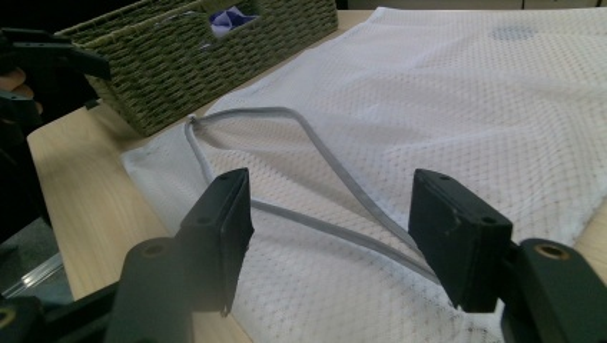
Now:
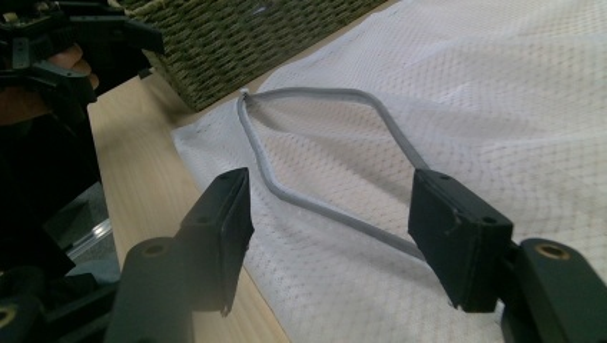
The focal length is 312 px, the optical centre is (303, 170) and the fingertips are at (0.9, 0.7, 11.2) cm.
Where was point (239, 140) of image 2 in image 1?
[187, 159]
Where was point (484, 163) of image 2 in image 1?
[385, 161]
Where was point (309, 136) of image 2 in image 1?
[250, 151]
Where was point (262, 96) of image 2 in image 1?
[208, 119]
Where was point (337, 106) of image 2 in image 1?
[274, 126]
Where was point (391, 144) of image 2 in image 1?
[315, 153]
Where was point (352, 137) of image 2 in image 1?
[286, 149]
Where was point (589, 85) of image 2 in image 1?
[460, 102]
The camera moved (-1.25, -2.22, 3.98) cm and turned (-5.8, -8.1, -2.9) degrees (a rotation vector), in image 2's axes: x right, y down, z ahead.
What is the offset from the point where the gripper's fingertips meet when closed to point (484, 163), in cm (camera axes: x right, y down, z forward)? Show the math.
Same point in image 1: (385, 161)
Lens distortion: small
Without the rotation = (385, 161) rotated by (5.8, 8.1, 2.9) degrees = (436, 133)
Parallax in x = 436 - 484 = -48 px
Pixels from centre = 436 - 303 = 133 px
Depth = (focal length * move right - pixels from centre * move ahead) / parallax = (312 * (-1.25) - 133 * 3.98) / (-48) = (-390 - 529.34) / (-48) = -919.34 / (-48) = 19.2 cm
Right of the camera = (x - centre x) * depth / focal length = (484 - 303) * 19.2 / 312 = 11.1 cm
Down from the camera = (y - centre y) * depth / focal length = (163 - 170) * 19.2 / 312 = -0.4 cm
Offset = (right, down, depth) - fingertips = (11.1, -0.4, 19.2) - (0.9, 0.7, 11.2) = (10.2, -1.1, 8.0) cm
Is that point where the fingertips would close? no
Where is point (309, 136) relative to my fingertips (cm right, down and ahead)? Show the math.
Same point in image 1: (250, 151)
Lens distortion: small
Without the rotation = (250, 151) rotated by (5.8, 8.1, 2.9) degrees = (296, 118)
Parallax in y = 118 - 136 = -18 px
Pixels from centre = 118 - 170 = -52 px
Depth = (focal length * move down - pixels from centre * move ahead) / parallax = (312 * (-2.22) - (-52) * 3.98) / (-18) = (-692.64 - (-206.96)) / (-18) = -485.68 / (-18) = 27.0 cm
Right of the camera = (x - centre x) * depth / focal length = (309 - 303) * 27.0 / 312 = 0.5 cm
Down from the camera = (y - centre y) * depth / focal length = (136 - 170) * 27.0 / 312 = -2.9 cm
Offset = (right, down, depth) - fingertips = (0.5, -2.9, 27.0) - (0.9, 0.7, 11.2) = (-0.4, -3.6, 15.8) cm
Is that point where the fingertips would close? no
